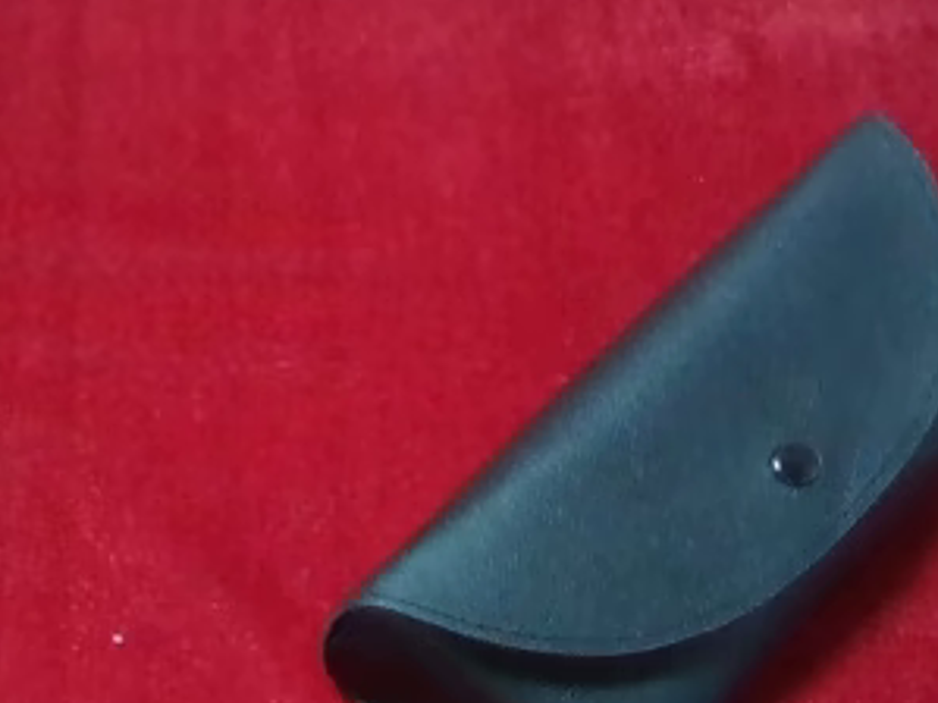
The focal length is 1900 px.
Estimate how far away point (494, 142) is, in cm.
47.5
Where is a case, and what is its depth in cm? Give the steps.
Pixel: (704, 500)
Edge pixels: (584, 374), (811, 601)
Size in the image = √((811 − 584)² + (601 − 374)²) = 321 px
Real size ≈ 6.6 cm
Distance from the camera = focal length × real size / size in the image = 1900 × 6.6 / 321 = 39.1 cm
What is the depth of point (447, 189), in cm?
46.8
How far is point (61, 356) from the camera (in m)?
0.44
